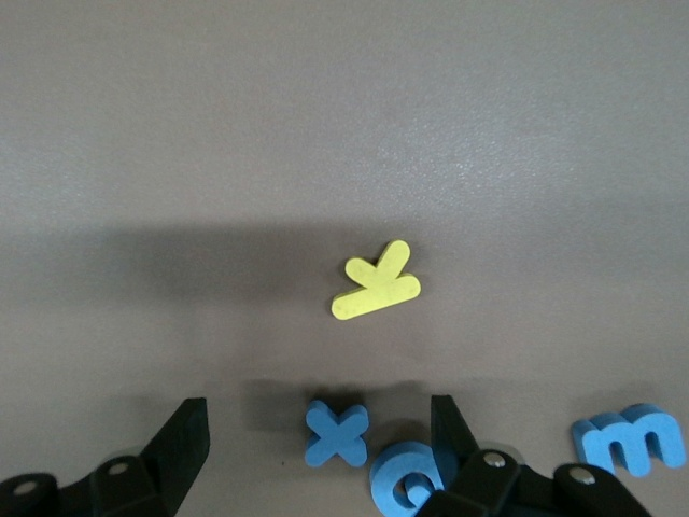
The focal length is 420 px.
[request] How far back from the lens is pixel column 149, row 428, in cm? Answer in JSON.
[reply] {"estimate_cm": 16.6}
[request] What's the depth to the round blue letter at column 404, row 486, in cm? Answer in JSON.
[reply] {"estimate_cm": 16.8}
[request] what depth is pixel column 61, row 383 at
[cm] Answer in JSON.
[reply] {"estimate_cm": 16.4}
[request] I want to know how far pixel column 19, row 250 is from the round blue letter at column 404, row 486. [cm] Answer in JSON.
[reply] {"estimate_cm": 17.7}
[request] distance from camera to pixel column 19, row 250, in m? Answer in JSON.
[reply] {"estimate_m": 0.159}
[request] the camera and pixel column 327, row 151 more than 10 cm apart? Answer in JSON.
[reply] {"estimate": true}
